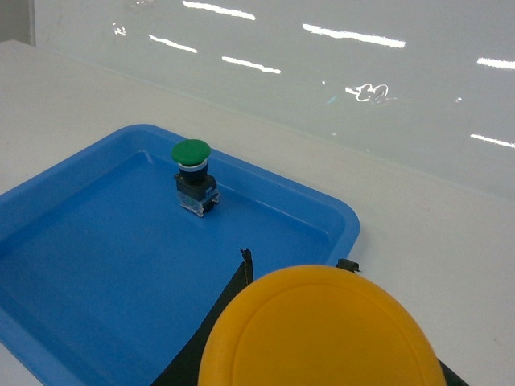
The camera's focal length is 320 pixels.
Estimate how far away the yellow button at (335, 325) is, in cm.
6.8
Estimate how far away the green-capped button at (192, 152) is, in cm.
30.4
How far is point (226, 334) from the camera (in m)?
0.07
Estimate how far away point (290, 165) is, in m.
0.42
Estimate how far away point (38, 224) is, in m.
0.34
